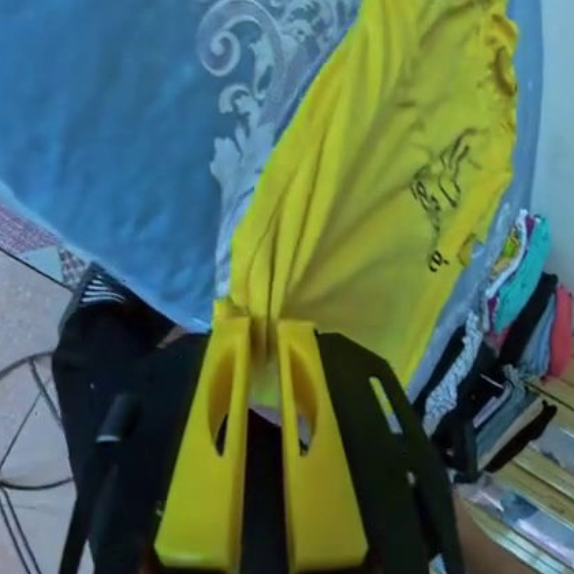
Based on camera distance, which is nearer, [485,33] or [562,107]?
[485,33]

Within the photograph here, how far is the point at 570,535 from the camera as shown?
4.502 ft

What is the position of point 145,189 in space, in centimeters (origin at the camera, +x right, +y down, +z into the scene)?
(-9.3, -6.7, 24.3)

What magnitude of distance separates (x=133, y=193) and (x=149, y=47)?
0.314 ft

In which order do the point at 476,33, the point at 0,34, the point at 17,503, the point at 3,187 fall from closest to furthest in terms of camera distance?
the point at 0,34, the point at 3,187, the point at 476,33, the point at 17,503

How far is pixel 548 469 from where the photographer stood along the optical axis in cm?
156.6

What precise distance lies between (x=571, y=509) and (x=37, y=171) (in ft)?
7.671

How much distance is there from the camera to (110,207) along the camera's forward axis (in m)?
0.233

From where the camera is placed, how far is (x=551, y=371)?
135.6 cm

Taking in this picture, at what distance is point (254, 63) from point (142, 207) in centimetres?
14.2

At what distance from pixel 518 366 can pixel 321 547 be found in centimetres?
171.7

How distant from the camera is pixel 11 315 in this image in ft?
2.267

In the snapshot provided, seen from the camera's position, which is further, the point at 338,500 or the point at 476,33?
the point at 476,33

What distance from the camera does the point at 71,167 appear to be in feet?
0.663

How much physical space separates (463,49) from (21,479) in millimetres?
1428

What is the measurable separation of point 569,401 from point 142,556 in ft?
7.490

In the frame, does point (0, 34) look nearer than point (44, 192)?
Yes

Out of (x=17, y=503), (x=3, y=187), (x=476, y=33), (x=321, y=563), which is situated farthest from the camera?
(x=17, y=503)

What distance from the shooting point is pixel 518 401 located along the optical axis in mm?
1288

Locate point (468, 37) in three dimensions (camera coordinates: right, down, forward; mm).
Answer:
(277, -384, 485)

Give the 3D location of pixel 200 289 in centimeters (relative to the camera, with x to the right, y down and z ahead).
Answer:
(-7.6, 0.1, 32.9)

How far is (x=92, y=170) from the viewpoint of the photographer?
0.211 m

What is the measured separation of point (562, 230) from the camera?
4.466ft
